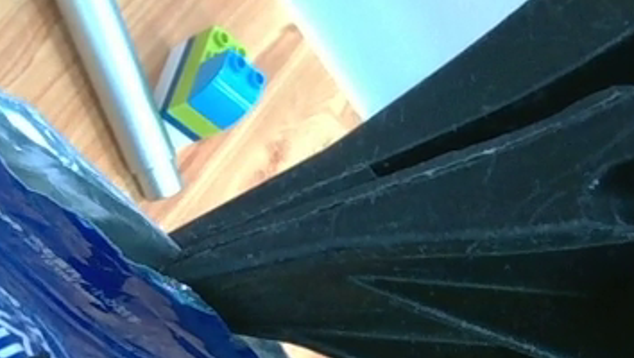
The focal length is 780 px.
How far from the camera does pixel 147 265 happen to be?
12.8cm

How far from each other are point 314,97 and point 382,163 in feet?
1.704

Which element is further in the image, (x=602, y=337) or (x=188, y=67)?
(x=188, y=67)

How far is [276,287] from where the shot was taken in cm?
12.6

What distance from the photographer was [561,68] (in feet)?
0.364

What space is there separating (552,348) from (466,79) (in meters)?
0.044

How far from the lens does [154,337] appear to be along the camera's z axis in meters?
0.136

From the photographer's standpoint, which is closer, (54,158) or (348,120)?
(54,158)

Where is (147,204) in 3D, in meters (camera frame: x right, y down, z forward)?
(-0.110, 0.016, 0.495)

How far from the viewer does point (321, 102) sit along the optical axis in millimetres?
641

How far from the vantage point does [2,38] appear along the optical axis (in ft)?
1.457

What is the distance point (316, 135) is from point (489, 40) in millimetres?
509

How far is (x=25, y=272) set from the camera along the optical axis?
12.9 cm

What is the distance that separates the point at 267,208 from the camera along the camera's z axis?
0.128 m

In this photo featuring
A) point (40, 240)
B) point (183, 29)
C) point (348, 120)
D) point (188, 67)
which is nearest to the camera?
point (40, 240)

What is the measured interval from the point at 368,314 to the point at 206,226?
0.031 metres

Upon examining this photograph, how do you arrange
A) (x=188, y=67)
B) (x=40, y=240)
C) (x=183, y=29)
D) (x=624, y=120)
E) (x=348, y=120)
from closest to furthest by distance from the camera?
(x=624, y=120) < (x=40, y=240) < (x=188, y=67) < (x=183, y=29) < (x=348, y=120)

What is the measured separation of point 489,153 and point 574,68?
0.015 metres

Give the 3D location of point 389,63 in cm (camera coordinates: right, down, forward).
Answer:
(5.9, -9.7, 70.5)

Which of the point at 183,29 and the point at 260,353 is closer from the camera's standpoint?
the point at 260,353

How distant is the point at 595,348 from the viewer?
12.7 centimetres

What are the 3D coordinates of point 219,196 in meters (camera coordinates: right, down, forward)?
(-0.069, 0.012, 0.544)

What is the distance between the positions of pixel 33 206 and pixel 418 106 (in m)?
0.062
